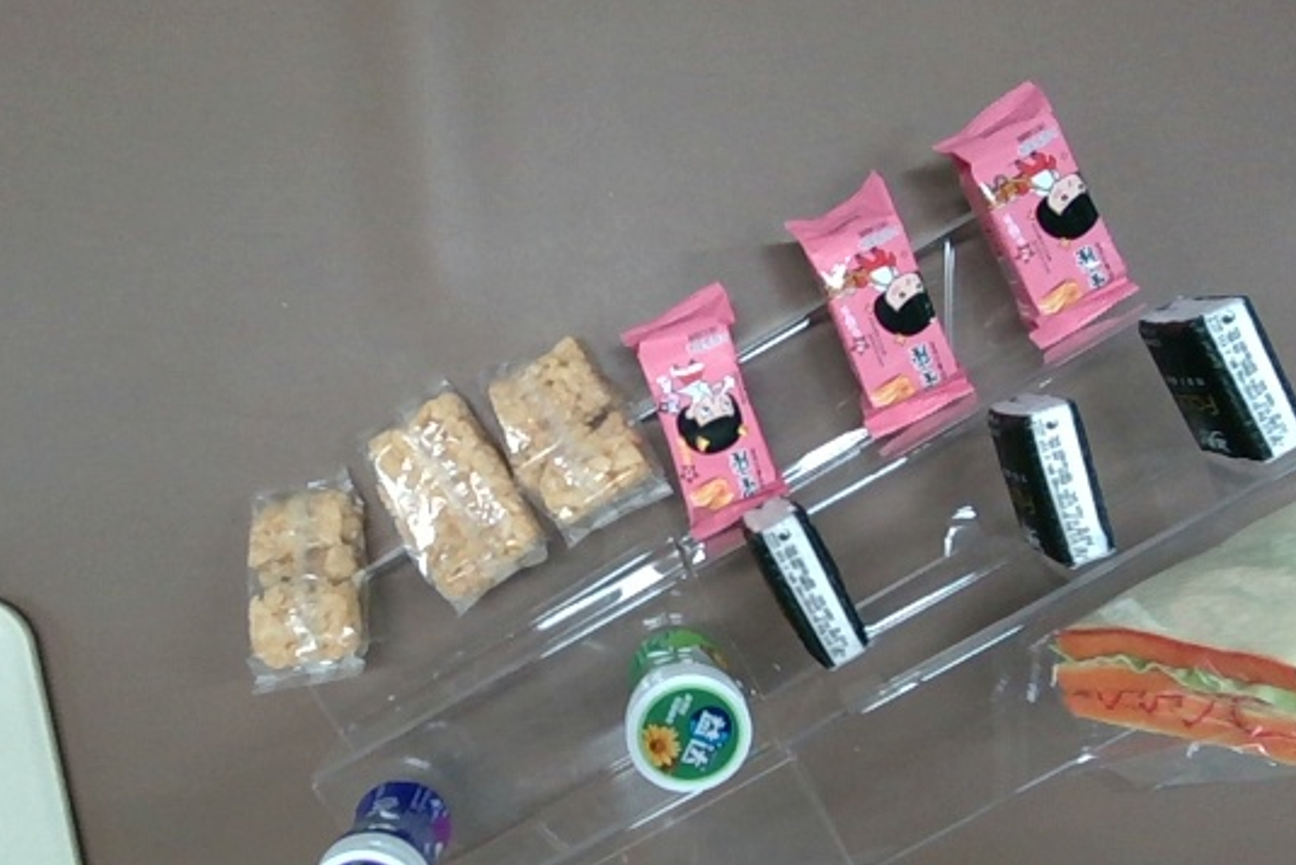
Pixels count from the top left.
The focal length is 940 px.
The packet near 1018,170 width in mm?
53 mm
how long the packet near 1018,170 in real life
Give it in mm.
121 mm
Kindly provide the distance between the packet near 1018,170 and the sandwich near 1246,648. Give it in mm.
262 mm
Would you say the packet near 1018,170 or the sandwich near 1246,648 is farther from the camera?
the packet
